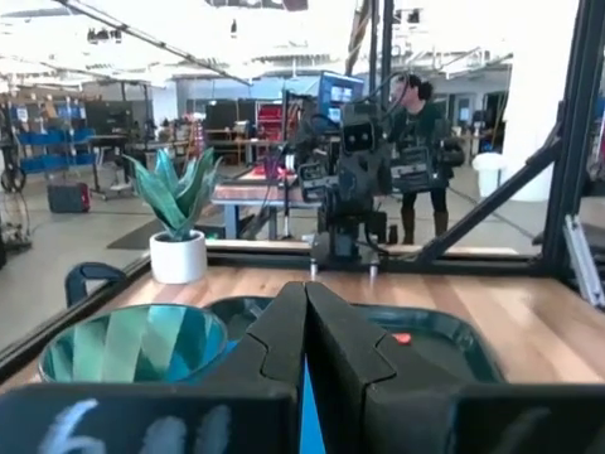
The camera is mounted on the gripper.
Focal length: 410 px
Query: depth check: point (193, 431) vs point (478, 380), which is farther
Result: point (478, 380)
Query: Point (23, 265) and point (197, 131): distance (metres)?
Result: 2.40
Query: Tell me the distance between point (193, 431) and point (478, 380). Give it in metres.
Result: 0.47
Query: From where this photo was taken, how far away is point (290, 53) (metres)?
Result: 4.76
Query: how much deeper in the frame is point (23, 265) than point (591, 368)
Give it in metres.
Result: 2.73
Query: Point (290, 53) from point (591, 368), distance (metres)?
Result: 4.84
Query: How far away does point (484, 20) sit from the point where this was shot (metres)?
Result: 4.46
